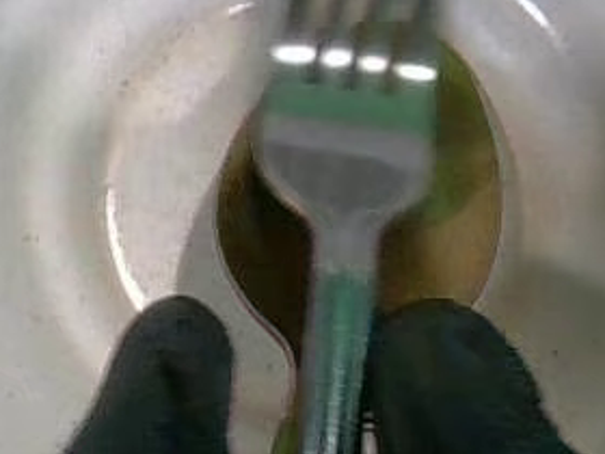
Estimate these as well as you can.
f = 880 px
nearer the camera? point (374,61) or point (361,416) Answer: Point (361,416).
What's the depth to the shiny metal fork seen at (355,111)? Answer: 0.132 m.
Depth reading at point (137,444)? Answer: 0.074 m.
Can you estimate how far point (24,94) is from the shiny metal fork seen at (355,111)? Answer: 0.051 m.
Estimate the camera's range to point (24,94). Answer: 0.134 m.
Is point (547,342) at less than 0.08 m from the camera? Return a boolean. Answer: False
